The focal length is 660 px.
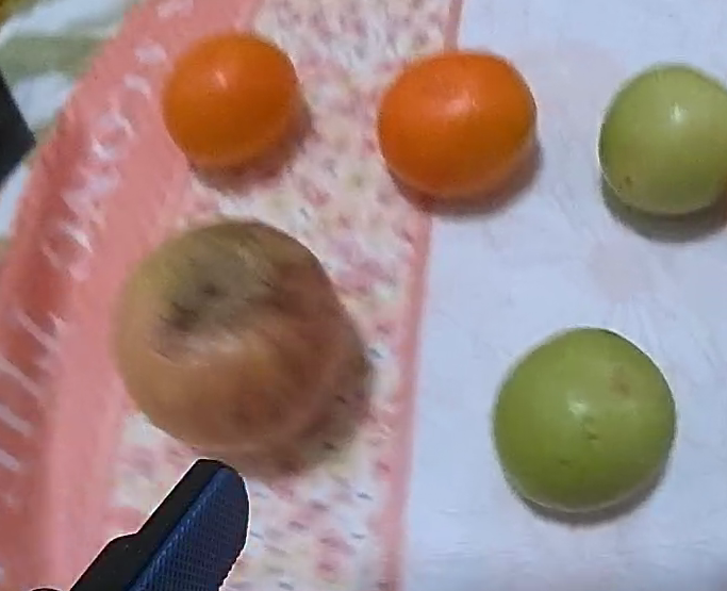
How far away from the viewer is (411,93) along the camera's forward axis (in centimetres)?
22.1

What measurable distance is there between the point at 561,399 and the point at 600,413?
11 mm

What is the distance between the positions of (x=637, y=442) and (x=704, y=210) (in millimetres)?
111

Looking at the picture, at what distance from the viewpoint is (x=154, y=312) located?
0.178 meters

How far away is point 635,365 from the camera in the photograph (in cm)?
16.3

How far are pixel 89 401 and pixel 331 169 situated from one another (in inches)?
5.28

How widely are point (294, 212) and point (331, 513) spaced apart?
0.117m

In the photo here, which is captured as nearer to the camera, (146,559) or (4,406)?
(146,559)

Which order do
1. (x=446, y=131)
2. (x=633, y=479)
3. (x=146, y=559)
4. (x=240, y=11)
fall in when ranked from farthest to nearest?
(x=240, y=11), (x=446, y=131), (x=633, y=479), (x=146, y=559)

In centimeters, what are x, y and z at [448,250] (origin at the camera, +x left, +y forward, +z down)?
(-3.1, 23.6, -1.6)

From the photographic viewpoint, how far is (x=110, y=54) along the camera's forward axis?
0.318 meters

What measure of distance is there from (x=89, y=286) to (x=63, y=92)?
1.600 ft

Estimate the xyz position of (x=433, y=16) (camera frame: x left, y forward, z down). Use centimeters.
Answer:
(-2.9, 29.5, -13.4)

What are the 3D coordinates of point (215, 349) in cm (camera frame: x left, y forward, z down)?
(3.9, 17.0, 1.4)

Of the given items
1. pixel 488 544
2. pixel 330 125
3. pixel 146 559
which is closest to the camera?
pixel 146 559

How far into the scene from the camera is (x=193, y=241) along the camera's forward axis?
194 mm

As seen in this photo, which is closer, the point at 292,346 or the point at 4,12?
the point at 292,346

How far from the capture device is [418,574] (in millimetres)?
188

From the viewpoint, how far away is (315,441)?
21.4 centimetres

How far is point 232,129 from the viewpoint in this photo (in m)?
0.248

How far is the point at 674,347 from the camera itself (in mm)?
200

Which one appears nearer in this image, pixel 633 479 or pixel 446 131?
pixel 633 479

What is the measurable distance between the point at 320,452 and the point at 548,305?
92 mm
